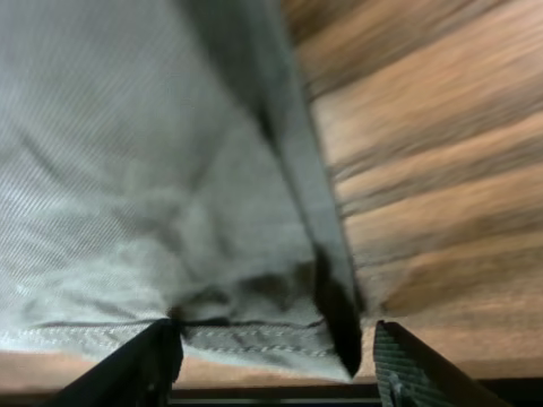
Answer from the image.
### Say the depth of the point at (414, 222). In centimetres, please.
The depth is 7 centimetres.

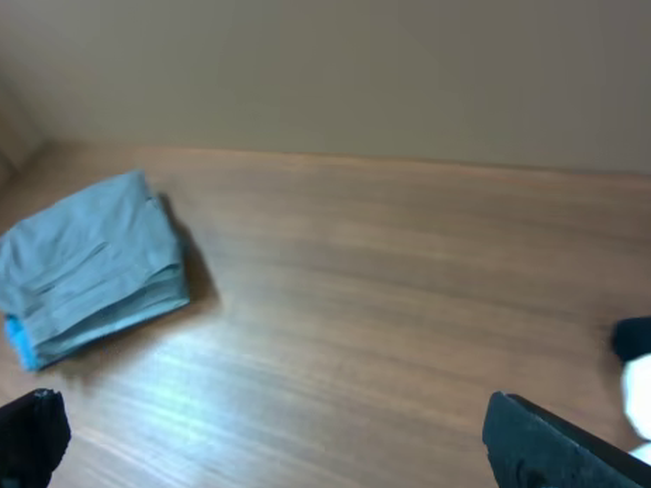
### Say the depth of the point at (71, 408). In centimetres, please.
The depth is 55 centimetres.

